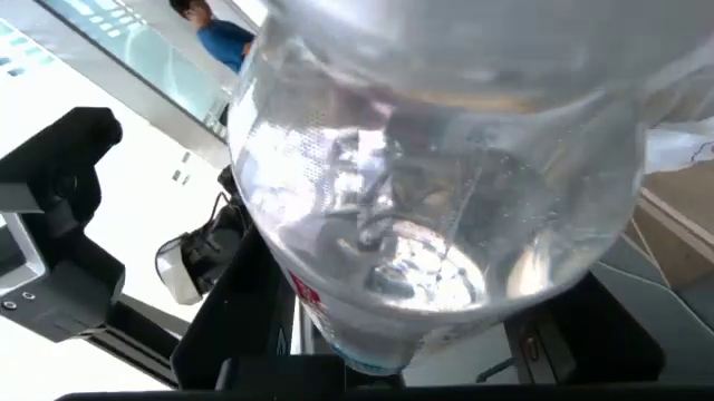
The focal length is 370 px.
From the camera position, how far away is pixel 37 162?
0.209m

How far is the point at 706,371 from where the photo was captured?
0.877 m

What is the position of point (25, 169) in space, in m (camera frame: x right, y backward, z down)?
(-0.184, -0.201, -0.018)

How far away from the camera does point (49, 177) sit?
212 mm

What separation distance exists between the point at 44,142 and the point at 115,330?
182 mm

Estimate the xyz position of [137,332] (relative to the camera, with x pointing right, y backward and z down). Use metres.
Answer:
(-0.204, -0.338, 0.124)

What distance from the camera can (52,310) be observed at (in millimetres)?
286

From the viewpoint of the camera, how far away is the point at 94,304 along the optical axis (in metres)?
0.294

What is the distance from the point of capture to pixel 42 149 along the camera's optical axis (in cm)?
21.8

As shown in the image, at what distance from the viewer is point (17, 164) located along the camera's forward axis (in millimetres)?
203

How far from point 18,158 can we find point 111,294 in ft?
0.453

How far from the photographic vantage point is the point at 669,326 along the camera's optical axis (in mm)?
976

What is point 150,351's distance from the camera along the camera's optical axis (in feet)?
1.125

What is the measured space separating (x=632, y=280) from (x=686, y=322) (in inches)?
6.40

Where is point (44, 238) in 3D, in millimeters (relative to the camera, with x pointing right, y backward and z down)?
(-214, -247, 26)
